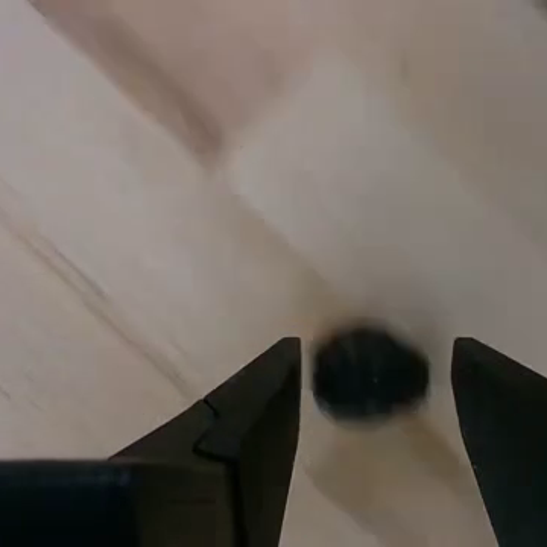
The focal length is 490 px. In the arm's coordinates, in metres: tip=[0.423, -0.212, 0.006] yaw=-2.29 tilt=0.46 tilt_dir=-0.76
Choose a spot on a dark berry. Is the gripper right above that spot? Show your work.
Dark berry: pixel (369, 373)
Where the gripper would land: (385, 363)
Offset right in the picture ≈ -0.004 m
Offset up in the picture ≈ -0.002 m
Picture right, in the arm's axes = (cos(yaw), sin(yaw)) = (cos(-2.29), sin(-2.29)) = (-0.659, -0.752)
Picture up, in the arm's axes = (-sin(yaw), cos(yaw)) = (0.752, -0.659)
Move = offset right × picture right + offset up × picture up = -0.004 × (-0.659, -0.752) + (-0.002) × (0.752, -0.659) = (0.001, 0.004) m
Target = tip + move = (0.423, -0.212) + (0.001, 0.004) = (0.424, -0.208) m
Distance to move = √(0.001² + 0.004²) = 0.004 m
Lined up (within 0.02 m)? 0.004 < 0.02, so yes
